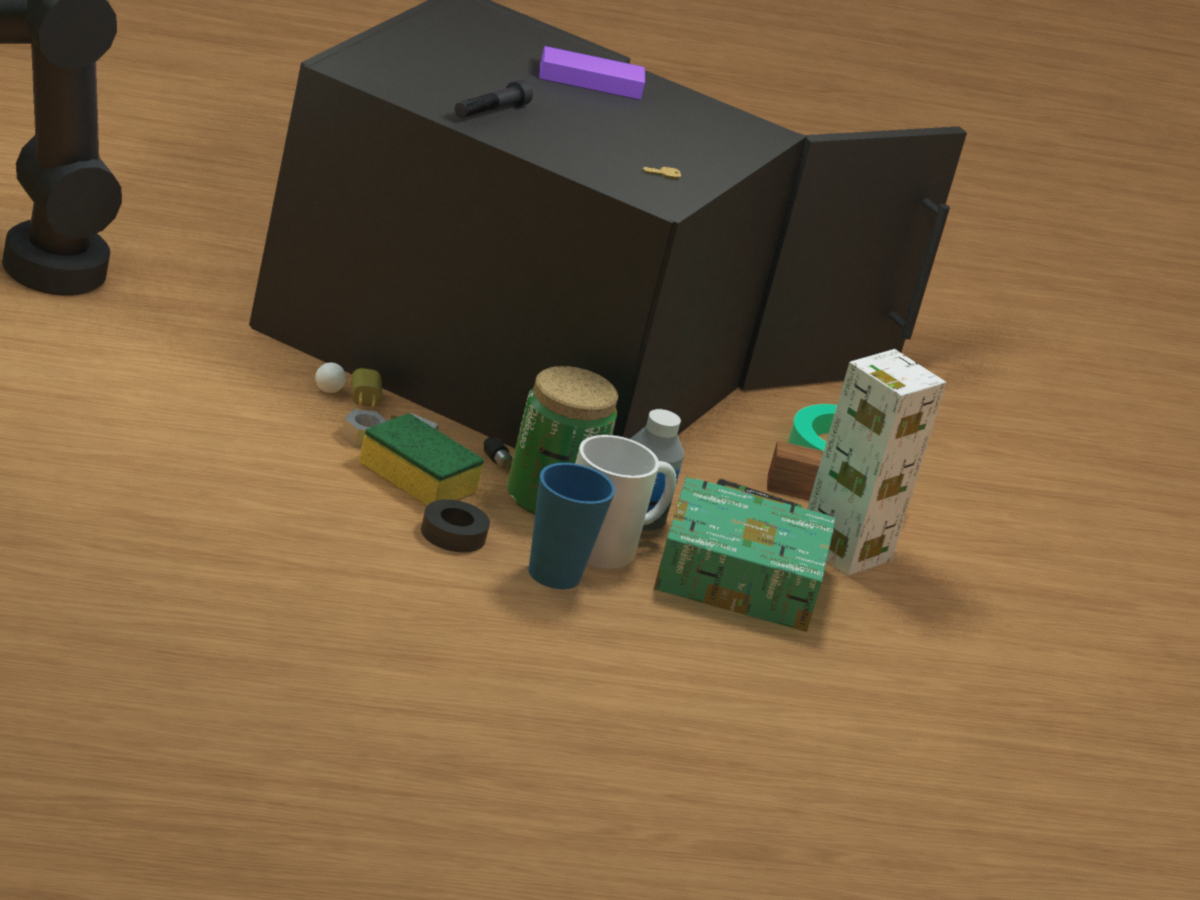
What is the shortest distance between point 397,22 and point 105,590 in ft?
2.50

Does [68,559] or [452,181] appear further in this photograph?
[452,181]

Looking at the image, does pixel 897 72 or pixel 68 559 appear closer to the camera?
pixel 68 559

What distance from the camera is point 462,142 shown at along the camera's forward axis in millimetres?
3359

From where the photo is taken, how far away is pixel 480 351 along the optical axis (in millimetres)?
3432

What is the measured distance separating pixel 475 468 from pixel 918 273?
0.61 meters

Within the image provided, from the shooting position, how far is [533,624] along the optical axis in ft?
10.44

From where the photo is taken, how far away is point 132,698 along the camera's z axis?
2941mm

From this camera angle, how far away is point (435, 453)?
333.3 cm

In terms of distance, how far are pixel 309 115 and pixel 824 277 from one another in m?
0.57

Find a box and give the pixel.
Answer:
(874, 456)

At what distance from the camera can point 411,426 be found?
336.7 centimetres

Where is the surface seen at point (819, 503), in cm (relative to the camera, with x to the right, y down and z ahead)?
(20.8, 5.1, 338.8)

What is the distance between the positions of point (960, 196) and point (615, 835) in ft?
4.93

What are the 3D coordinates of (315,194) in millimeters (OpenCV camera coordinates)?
(-275, -247, 3455)

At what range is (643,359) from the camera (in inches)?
132.18

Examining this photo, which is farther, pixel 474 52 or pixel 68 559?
pixel 474 52

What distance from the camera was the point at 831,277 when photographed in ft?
11.95

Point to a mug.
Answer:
(628, 497)
